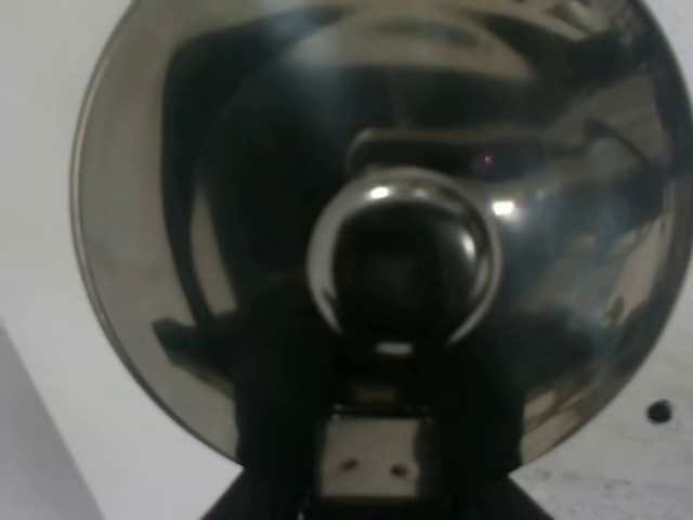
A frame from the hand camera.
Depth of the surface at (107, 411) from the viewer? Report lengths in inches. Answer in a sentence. The surface at (107, 411) sits 15.6 in from the camera.
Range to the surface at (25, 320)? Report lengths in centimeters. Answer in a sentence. From the viewpoint of this photo, the surface at (25, 320) is 39.6 cm away.
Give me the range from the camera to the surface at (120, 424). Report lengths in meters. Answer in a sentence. From the viewpoint of this photo, the surface at (120, 424) is 0.396 m away.
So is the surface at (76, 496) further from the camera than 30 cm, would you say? yes
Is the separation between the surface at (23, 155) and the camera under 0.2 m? no
